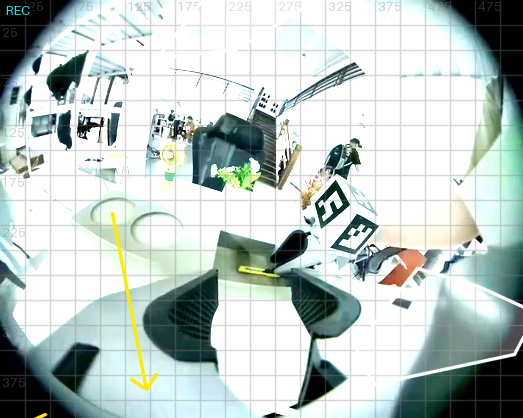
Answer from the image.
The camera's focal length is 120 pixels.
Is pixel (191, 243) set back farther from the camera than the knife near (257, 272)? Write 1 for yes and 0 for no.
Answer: 0
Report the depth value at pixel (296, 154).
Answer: 2895 mm
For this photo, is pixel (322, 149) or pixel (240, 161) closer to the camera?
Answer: Pixel (240, 161)
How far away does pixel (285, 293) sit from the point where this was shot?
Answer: 194 mm
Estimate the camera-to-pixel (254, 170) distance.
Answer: 394 mm
